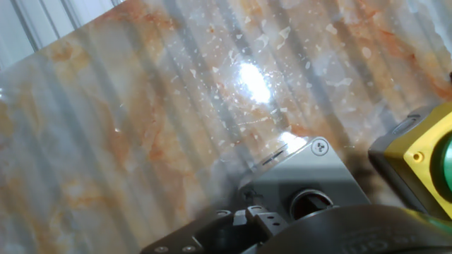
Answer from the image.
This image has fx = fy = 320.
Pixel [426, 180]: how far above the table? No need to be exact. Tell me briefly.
Relative to the table, the height of pixel [426, 180] is 7 cm.
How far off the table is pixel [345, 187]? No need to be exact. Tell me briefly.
Measured up from the table, pixel [345, 187] is at 8 cm.
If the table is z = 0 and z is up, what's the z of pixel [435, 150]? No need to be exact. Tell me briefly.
Pixel [435, 150] is 7 cm above the table.
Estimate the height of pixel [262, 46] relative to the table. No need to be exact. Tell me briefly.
Measured up from the table, pixel [262, 46] is at 0 cm.
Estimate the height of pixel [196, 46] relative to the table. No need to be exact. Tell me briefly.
Relative to the table, the height of pixel [196, 46] is 0 cm.
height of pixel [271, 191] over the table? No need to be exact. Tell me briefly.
Pixel [271, 191] is 8 cm above the table.
